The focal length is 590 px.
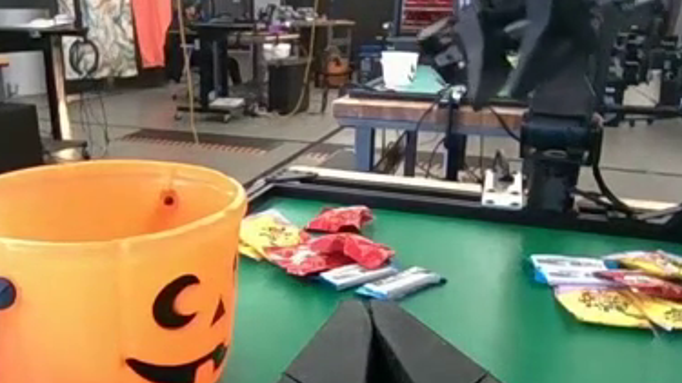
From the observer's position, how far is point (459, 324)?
48.5cm

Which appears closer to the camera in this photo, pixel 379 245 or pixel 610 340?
pixel 610 340

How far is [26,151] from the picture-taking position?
3.441 m

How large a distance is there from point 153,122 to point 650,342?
5.367m

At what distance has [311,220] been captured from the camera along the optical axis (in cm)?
70.3

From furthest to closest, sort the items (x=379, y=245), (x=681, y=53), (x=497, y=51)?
1. (x=681, y=53)
2. (x=379, y=245)
3. (x=497, y=51)

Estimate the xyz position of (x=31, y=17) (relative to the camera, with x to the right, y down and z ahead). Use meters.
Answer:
(-1.982, -1.116, 3.751)

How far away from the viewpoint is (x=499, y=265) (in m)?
0.608

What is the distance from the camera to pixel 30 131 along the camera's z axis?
11.312ft

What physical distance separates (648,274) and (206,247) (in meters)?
0.453

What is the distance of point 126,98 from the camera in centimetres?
564.3

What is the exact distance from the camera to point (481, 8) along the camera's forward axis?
1.539 ft

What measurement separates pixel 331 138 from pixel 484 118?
3.353 m

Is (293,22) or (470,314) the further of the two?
(293,22)

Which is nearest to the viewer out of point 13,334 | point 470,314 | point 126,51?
point 13,334

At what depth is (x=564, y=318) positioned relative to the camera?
0.501m

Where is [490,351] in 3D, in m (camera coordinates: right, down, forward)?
(0.113, 0.122, 0.446)

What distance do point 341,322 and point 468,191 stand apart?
75.3 centimetres

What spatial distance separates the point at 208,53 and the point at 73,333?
5.720m

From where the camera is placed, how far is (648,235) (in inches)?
27.58

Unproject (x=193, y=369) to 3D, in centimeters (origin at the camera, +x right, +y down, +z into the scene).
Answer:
(-8.6, 10.4, 33.5)

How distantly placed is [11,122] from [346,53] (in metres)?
3.291
